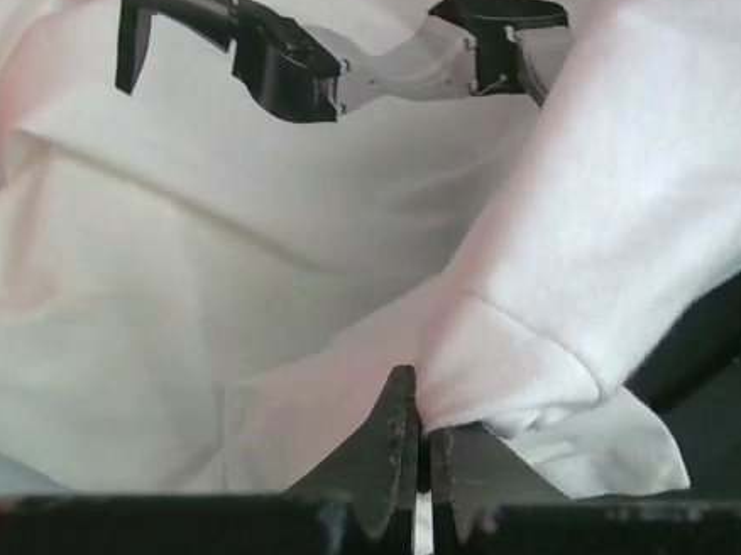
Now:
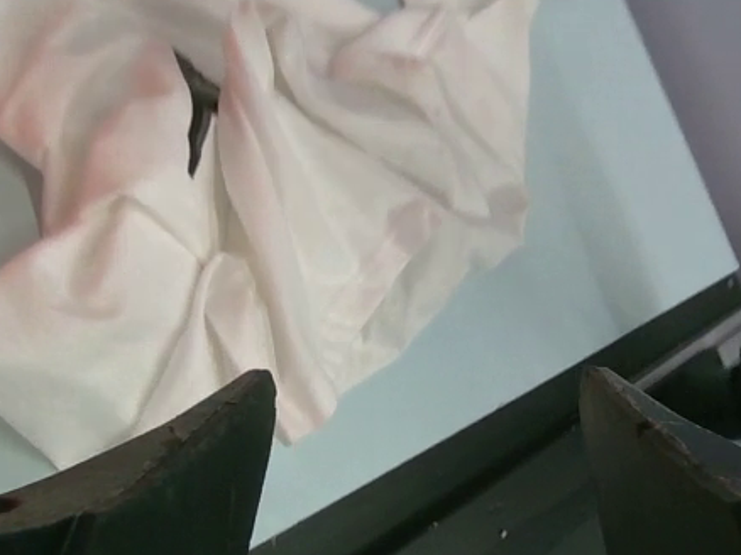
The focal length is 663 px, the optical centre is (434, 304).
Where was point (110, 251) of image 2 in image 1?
[39, 217]
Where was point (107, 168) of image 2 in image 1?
[19, 114]
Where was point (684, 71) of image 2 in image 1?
out of view
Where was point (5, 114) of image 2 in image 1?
out of view
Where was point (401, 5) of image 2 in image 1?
out of view
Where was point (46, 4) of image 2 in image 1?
out of view
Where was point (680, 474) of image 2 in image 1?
on the gripper
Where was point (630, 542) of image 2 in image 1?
on the gripper
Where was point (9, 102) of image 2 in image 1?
out of view
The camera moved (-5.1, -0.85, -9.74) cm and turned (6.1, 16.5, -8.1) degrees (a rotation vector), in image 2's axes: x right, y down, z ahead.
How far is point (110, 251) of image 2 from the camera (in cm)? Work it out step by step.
Match in image 1: (39, 217)
Lens distortion: small
Without the rotation = (39, 217) rotated by (-6.1, -16.5, 8.1) degrees = (-256, 192)
Parallax in x = -256 - 110 = -366 px
Pixels from centre = -256 - 434 = -690 px
Depth = (focal length × move right - pixels from centre × move ahead) / parallax = (663 × (-5.1) - (-690) × (-9.74)) / (-366) = (-3381.3 - 6720.6) / (-366) = -10101.9 / (-366) = 27.6 cm
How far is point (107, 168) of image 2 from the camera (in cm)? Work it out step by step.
Match in image 1: (19, 114)
Lens distortion: small
Without the rotation = (19, 114) rotated by (-6.1, -16.5, 8.1) degrees = (-255, 65)
Parallax in x = -255 - 107 = -362 px
Pixels from centre = -255 - 434 = -689 px
Depth = (focal length × move right - pixels from centre × move ahead) / parallax = (663 × (-5.1) - (-689) × (-9.74)) / (-362) = (-3381.3 - 6710.86) / (-362) = -10092.16 / (-362) = 27.9 cm
